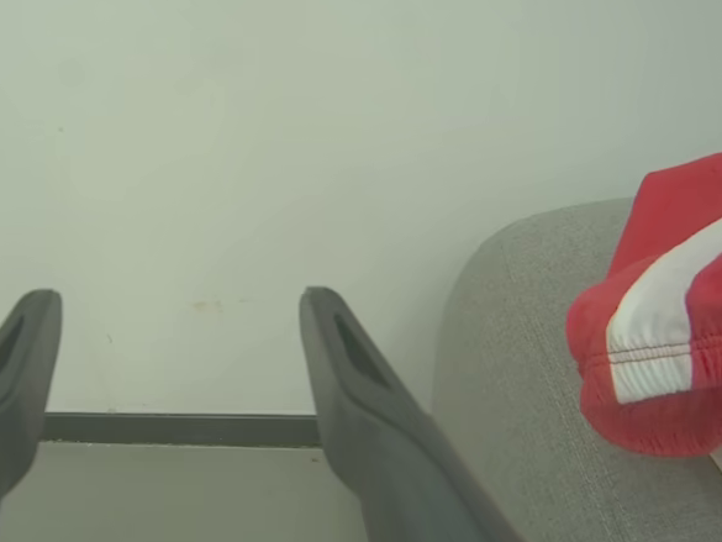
<question>For this image, determine the depth of the surface at (406, 519). (Unit: mm) No need to be exact.</question>
<answer>The z-distance from the camera to the surface at (406, 519) is 72 mm.</answer>
<question>what is distance of the surface at (270, 317) to the camera
(Unit: mm) No need to be exact.</question>
<answer>Seen from the camera, the surface at (270, 317) lies at a depth of 644 mm.</answer>
<question>Is it the case that the surface at (574, 433) is closer to the camera than the surface at (362, 408)? Return a boolean.</question>
<answer>False</answer>
